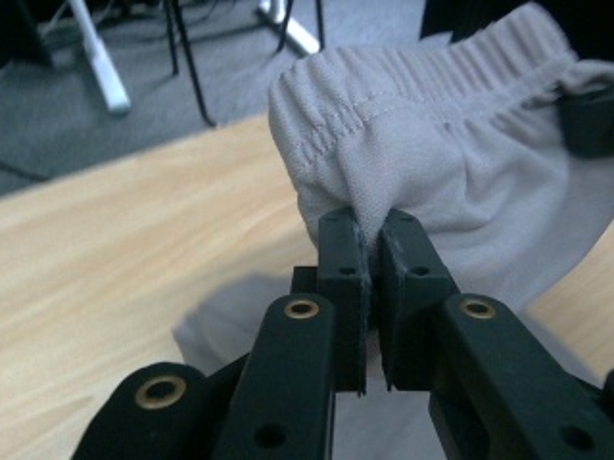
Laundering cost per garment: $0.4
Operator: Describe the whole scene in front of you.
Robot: A piece of grey fabric with a gathered, elastic-looking edge is held up above a light wood-grain table, with more grey fabric below it. Black gripper fingers fill the lower part of the view, and another dark object is against the fabric at the right. Beyond the table there is a grey floor with some thin black legs and pale metal legs.
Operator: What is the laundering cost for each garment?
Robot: $0.4 per garment
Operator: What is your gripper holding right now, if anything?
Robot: It is pinching a piece of grey fabric near its gathered edge.
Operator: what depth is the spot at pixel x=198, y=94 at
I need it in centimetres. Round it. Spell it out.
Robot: One hundred twenty-eight centimetres
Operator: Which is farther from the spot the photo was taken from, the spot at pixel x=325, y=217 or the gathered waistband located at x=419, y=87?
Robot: The gathered waistband located at x=419, y=87
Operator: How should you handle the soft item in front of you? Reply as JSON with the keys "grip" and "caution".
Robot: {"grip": "pinch a fold of the fabric firmly enough that it does not slip", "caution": "move slowly and avoid snagging or overstretching the material"}
